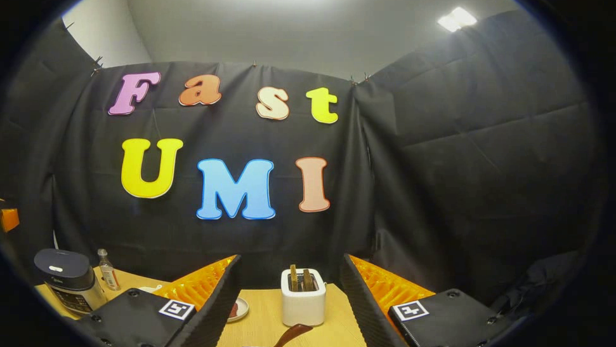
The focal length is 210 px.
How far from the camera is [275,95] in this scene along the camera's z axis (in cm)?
115.9

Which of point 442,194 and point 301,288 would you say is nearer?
point 301,288

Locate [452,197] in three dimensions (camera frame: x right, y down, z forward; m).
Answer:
(0.591, 0.112, 0.674)

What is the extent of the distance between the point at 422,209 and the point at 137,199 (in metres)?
1.32

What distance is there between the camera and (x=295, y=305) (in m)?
0.44

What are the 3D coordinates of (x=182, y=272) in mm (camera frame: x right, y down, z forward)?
(-591, 546, 731)

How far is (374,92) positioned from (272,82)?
26.28 inches

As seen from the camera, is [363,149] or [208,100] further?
[363,149]

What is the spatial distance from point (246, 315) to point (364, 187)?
91.0 centimetres

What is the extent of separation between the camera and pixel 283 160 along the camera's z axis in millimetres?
1061

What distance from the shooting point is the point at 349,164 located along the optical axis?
1.17 m

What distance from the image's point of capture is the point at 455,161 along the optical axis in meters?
0.69

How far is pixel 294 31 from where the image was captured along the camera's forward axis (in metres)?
1.49

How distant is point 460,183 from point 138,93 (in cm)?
171.0

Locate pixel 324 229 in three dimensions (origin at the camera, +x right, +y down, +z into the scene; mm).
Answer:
(92, 342, 1061)

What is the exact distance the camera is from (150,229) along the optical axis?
2.336 feet

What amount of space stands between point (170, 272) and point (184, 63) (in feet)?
4.61

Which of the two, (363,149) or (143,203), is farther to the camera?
(363,149)

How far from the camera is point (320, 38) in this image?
1.52 meters

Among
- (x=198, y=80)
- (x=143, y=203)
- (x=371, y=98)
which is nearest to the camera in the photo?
(x=143, y=203)

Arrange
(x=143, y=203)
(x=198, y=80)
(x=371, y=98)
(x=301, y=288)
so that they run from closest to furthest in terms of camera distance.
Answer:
(x=301, y=288) < (x=143, y=203) < (x=198, y=80) < (x=371, y=98)

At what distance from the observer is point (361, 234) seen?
3.428 ft

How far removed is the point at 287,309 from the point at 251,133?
0.92m
